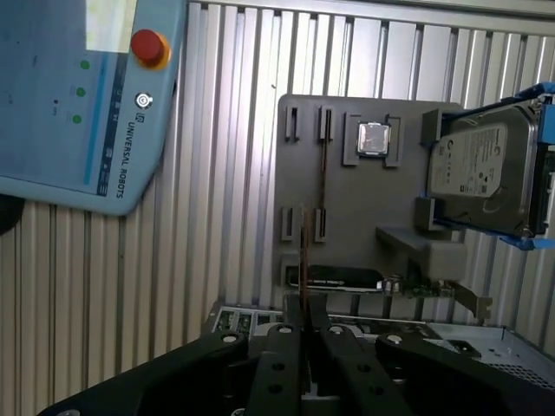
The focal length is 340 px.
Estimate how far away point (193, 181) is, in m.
0.389
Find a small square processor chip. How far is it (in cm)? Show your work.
Position in the image: (374, 139)
Edges: (373, 122), (373, 156)
Size in the image = 156 - 122 = 34 px
Actual size ≈ 3.6 cm
Depth = focal length * actual size / size in the image = 340 * 3.6 / 34 = 36.0 cm
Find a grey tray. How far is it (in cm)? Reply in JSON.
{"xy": [346, 217], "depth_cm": 38.8}
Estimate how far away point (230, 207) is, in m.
0.393
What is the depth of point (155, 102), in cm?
34.7
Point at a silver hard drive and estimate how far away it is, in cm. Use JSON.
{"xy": [472, 159], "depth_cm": 30.3}
